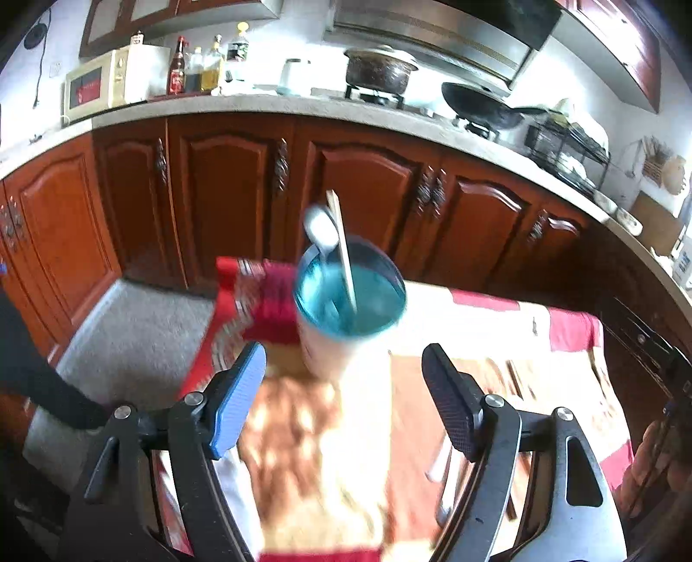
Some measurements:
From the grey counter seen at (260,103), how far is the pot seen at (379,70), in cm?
38.1cm

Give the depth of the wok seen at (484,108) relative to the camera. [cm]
65.9cm

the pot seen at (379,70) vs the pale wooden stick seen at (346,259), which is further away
the pot

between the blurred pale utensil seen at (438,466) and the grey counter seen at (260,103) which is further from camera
the grey counter

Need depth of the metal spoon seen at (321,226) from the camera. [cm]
29.4cm

